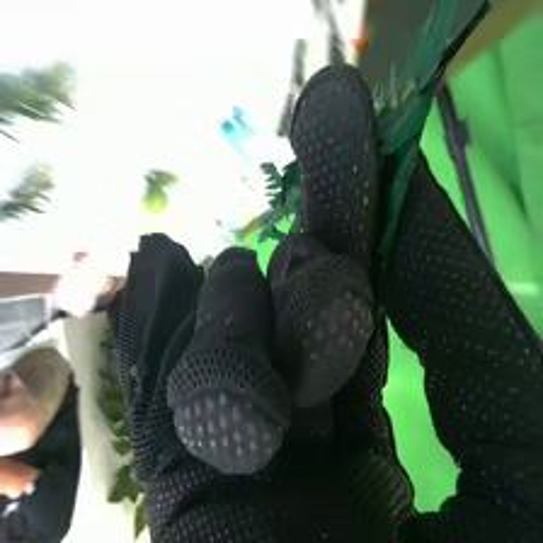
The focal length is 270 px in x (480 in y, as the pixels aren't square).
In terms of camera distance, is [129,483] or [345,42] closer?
[345,42]

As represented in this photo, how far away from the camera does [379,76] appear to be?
29.2 cm

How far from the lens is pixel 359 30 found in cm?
22.5

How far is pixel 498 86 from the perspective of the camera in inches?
45.22

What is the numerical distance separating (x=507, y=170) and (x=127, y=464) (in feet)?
10.324

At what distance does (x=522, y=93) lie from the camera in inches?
43.89

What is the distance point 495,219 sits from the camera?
1.123m

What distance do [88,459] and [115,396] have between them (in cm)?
38.3

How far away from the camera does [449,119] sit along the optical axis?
0.464m

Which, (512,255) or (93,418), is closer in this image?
(512,255)

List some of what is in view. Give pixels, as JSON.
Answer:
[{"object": "green leafy sprig", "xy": [413, 139]}]

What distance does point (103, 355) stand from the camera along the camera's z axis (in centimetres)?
263.3

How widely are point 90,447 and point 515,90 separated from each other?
319.6cm

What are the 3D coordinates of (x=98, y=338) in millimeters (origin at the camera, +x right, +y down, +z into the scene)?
(-1690, 372, 2612)

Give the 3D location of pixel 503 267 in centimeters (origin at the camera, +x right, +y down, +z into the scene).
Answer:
(94.0, -0.3, 111.4)

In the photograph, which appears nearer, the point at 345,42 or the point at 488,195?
the point at 345,42

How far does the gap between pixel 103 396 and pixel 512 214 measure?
3090mm

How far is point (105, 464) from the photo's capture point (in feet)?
8.156
